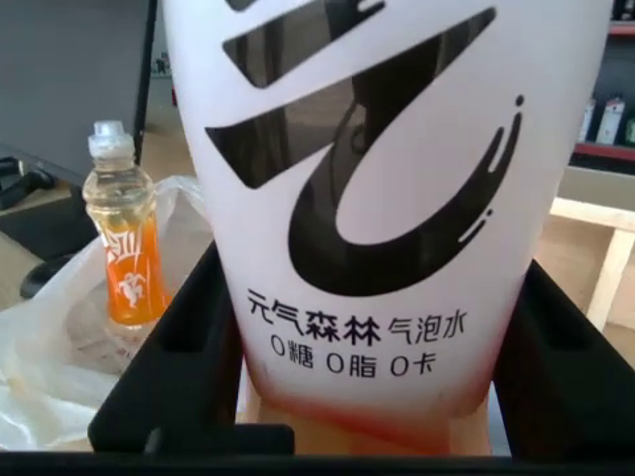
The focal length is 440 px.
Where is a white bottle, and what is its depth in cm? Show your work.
Location: (614, 110)
Endpoints: (604, 143), (619, 94)
Size in the image = sqrt((619 - 604)**2 + (143 - 94)**2) = 51 px
True size ~ 19.4 cm
Distance = focal length * true size / size in the image = 440 * 19.4 / 51 = 167.4 cm
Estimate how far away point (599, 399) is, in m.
0.069
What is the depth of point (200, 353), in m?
0.079
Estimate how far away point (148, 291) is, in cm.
46.1
